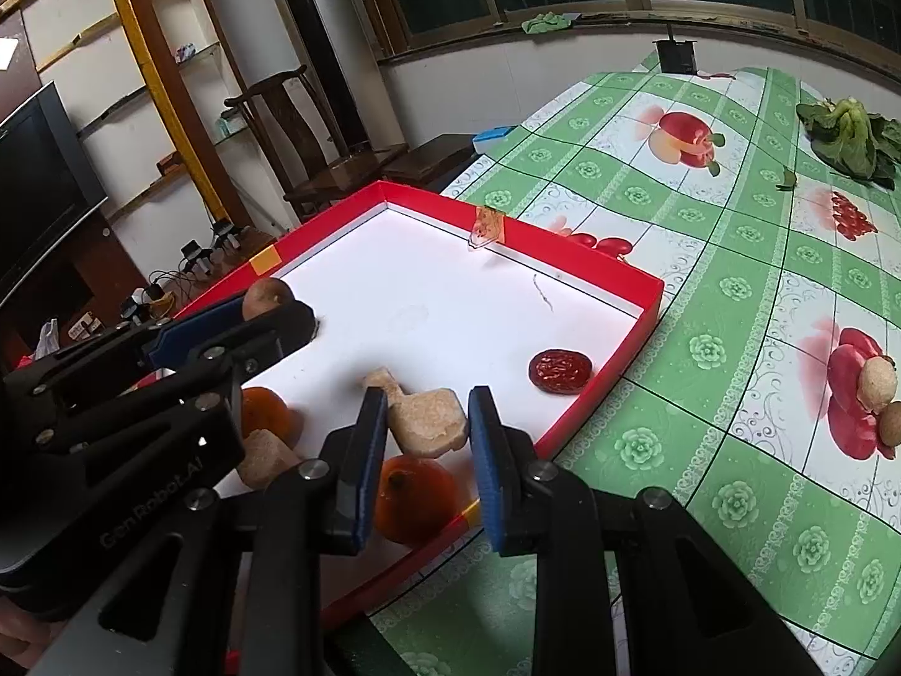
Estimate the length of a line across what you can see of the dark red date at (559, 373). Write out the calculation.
True size ≈ 2.0 cm
Opposite edges: (557, 395), (563, 349)
Size in pixels = √((563 - 557)² + (395 - 349)²) = 46 px
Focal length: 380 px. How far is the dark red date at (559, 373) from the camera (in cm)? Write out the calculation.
Depth = focal length × true size / size in pixels = 380 × 2.0 / 46 = 16.5 cm
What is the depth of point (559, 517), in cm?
6.3
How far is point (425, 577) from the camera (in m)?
0.121
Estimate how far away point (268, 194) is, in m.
1.823
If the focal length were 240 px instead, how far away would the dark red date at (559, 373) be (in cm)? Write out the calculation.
Depth = focal length × true size / size in pixels = 240 × 2.0 / 46 = 10.4 cm
